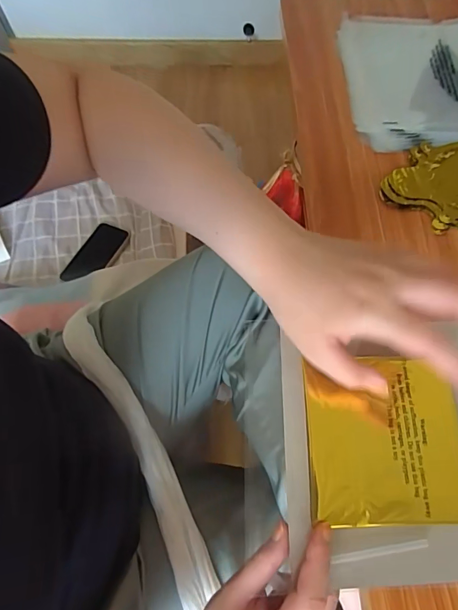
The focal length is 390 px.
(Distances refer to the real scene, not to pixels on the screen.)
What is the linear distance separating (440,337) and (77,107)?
0.347 metres

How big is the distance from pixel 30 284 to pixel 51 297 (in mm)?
140

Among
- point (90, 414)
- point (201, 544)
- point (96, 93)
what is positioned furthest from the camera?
point (90, 414)

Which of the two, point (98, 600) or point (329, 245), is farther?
point (98, 600)

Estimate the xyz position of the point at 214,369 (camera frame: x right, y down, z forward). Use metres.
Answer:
(-0.012, 0.087, 0.499)

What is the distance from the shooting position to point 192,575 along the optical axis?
0.387 metres

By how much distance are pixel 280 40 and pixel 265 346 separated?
5.347 feet

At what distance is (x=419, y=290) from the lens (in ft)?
0.714

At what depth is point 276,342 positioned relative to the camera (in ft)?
1.475

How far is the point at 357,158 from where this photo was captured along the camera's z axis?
41.1 centimetres

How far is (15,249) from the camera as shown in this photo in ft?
2.711

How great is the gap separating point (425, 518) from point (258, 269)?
208 mm

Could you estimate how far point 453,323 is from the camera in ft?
0.687

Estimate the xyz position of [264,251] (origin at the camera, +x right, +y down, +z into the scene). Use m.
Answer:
(0.029, -0.036, 0.279)

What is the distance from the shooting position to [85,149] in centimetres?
38.6

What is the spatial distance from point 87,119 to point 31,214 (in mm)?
551

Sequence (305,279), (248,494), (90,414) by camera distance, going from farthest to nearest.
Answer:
(248,494)
(90,414)
(305,279)

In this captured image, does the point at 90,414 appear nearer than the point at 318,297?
No

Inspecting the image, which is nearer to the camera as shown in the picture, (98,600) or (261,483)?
(98,600)

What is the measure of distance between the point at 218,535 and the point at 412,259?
365mm

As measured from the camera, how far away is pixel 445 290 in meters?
0.212

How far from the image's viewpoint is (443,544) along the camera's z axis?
0.749 ft

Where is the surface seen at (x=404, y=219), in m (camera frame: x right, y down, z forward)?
(0.178, -0.082, 0.370)
